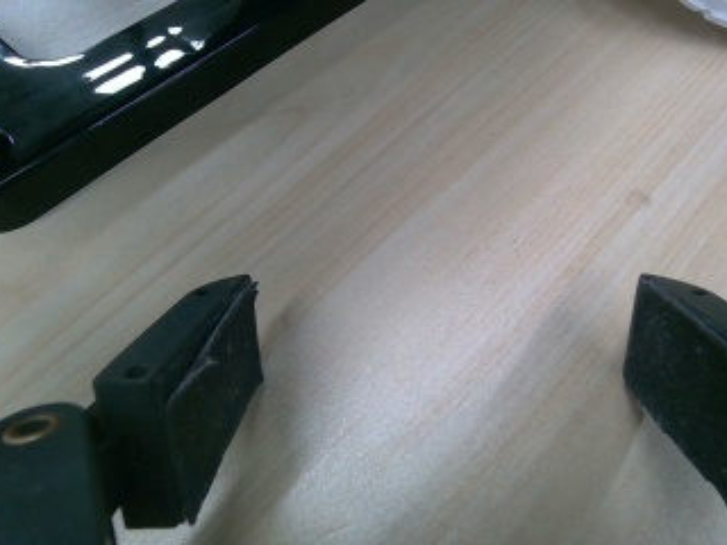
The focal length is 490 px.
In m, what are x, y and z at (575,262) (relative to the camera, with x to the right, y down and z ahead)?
(0.051, -0.002, 0.115)

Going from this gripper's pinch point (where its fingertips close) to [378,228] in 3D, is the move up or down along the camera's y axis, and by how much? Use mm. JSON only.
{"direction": "up", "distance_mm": 18}

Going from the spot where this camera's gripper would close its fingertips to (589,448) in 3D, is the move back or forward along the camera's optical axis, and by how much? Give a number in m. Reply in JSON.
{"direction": "back", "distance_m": 0.019}

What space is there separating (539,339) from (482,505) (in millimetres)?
37

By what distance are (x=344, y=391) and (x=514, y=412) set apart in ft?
0.12

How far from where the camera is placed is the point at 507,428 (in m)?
0.10

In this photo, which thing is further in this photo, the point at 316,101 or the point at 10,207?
the point at 316,101

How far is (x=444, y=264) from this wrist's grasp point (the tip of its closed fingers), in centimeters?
1.0

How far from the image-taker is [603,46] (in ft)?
0.50

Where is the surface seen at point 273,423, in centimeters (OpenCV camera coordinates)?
(-1.8, 3.1, 10.1)

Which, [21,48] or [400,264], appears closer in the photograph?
[400,264]

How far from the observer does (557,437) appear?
0.10 m

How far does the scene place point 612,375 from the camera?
0.10m

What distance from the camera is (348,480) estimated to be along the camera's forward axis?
0.10m

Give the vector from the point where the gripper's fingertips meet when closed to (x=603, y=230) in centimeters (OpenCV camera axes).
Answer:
(4.2, -1.8, 0.6)

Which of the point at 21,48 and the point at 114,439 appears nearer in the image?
the point at 114,439

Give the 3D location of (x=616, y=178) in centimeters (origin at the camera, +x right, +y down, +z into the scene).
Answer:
(6.7, -2.5, 12.6)

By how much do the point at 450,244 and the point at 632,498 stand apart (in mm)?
65

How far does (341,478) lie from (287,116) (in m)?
0.10

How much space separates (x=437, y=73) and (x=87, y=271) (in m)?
0.11

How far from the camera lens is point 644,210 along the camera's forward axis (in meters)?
0.12

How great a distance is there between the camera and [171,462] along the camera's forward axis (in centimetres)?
6.3

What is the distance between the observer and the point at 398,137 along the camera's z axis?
0.14 m

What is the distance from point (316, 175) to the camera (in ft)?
0.43

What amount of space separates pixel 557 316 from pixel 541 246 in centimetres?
1.9

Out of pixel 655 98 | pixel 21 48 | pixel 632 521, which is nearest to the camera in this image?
pixel 632 521

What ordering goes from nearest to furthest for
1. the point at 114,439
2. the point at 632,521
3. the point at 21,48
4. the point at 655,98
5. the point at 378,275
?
the point at 114,439 → the point at 632,521 → the point at 378,275 → the point at 655,98 → the point at 21,48
